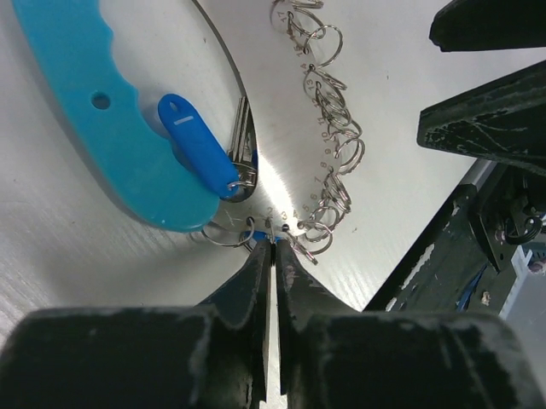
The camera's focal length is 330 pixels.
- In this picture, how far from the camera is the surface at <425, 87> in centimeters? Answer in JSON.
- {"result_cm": 24.4}
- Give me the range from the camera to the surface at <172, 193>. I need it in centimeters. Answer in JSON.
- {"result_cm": 12.8}
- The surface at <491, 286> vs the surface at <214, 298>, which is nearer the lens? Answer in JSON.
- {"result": "surface at <214, 298>"}
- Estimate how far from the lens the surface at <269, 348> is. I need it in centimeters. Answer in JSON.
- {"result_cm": 9.2}
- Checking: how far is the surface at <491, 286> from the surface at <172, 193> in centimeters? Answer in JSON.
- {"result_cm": 28.1}
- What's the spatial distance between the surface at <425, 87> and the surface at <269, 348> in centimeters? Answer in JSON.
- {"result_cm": 22.7}
